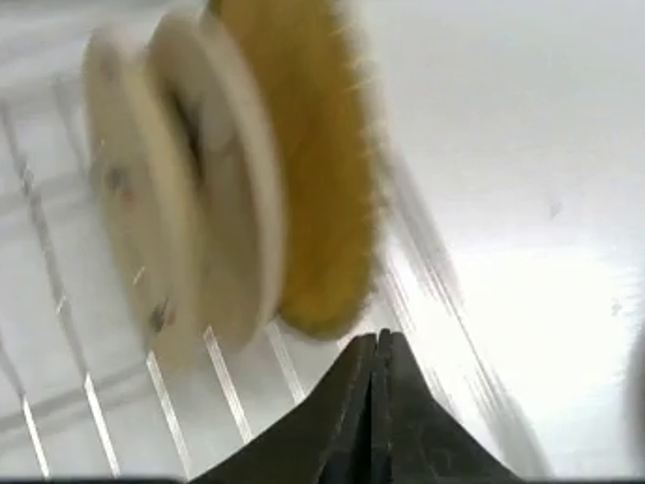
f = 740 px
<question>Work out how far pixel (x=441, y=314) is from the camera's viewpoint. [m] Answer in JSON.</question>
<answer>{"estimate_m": 0.401}</answer>
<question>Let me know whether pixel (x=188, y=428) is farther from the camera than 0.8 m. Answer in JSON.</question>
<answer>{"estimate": false}</answer>
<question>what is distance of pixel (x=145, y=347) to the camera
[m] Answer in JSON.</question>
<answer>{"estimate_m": 0.402}</answer>
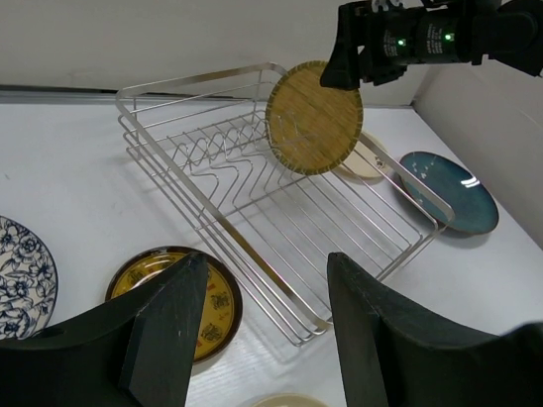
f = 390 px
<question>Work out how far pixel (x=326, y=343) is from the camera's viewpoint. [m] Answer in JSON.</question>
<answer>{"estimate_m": 0.473}</answer>
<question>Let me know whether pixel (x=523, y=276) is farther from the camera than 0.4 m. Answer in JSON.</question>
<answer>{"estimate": true}</answer>
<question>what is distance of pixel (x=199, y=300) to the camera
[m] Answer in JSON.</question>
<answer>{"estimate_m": 0.139}</answer>
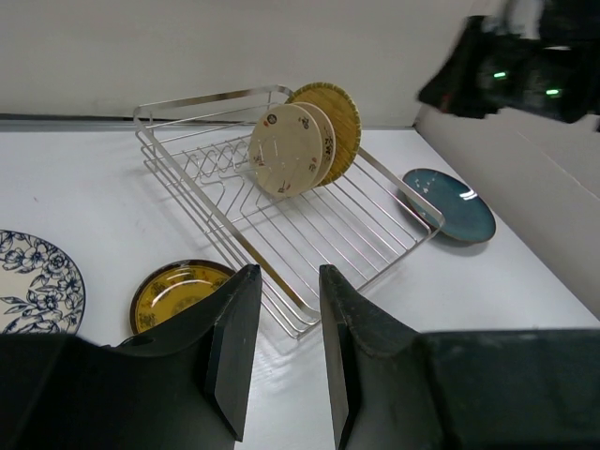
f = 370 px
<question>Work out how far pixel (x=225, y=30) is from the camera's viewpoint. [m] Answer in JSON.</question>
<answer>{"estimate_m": 0.632}</answer>
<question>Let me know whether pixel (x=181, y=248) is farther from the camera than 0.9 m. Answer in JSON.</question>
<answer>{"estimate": false}</answer>
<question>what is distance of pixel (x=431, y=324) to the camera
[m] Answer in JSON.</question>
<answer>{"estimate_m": 0.554}</answer>
